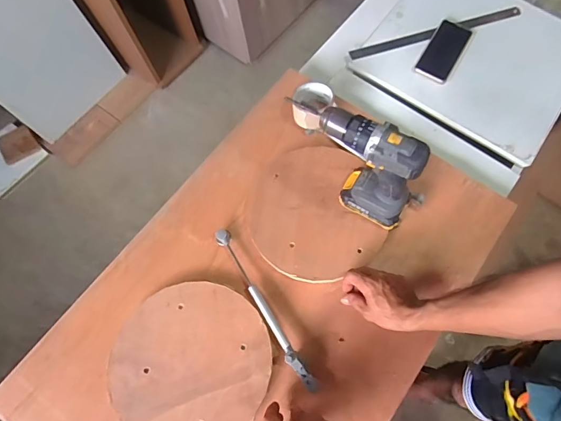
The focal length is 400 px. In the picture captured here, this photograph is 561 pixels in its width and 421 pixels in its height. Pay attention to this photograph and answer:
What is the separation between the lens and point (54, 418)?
2.131ft

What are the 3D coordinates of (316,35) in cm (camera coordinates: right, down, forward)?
(15.4, -72.7, 166.9)

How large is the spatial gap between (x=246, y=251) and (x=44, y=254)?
0.972 m

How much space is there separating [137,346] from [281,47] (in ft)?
4.202

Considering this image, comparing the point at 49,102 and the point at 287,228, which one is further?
the point at 49,102

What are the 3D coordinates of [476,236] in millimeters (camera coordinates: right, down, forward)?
(360, 49, 690)

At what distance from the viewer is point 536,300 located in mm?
405

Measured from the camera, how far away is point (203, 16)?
1.512 m

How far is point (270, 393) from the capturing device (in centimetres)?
62.9

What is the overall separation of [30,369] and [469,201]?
80.3 cm

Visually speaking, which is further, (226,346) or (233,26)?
(233,26)

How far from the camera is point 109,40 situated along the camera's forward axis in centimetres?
144.8

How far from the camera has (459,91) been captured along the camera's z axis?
81.8 centimetres

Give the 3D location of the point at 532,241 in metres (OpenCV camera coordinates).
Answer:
(0.907, 0.111, 1.335)

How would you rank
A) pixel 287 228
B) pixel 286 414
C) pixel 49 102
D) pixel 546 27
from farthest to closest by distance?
pixel 49 102 → pixel 546 27 → pixel 287 228 → pixel 286 414

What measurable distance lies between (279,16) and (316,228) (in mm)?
1098

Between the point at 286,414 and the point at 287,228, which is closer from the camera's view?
the point at 286,414

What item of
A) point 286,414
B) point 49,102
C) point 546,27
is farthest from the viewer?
point 49,102

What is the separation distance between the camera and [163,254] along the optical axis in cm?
73.4

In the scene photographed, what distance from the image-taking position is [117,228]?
1.414 metres

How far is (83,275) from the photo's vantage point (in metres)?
1.369

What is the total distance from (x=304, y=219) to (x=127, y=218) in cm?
90.9

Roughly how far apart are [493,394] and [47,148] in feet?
5.061
